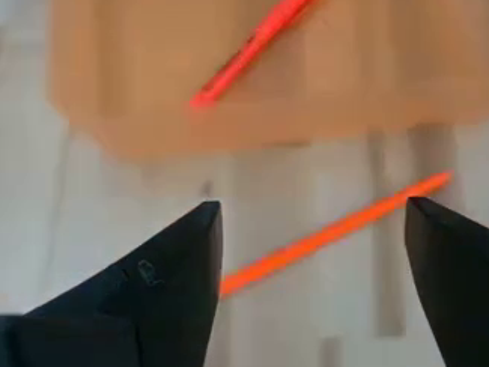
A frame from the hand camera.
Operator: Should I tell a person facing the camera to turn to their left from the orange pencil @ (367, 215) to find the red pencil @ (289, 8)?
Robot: no
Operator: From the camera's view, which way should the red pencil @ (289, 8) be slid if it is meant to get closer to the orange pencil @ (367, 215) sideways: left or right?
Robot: right
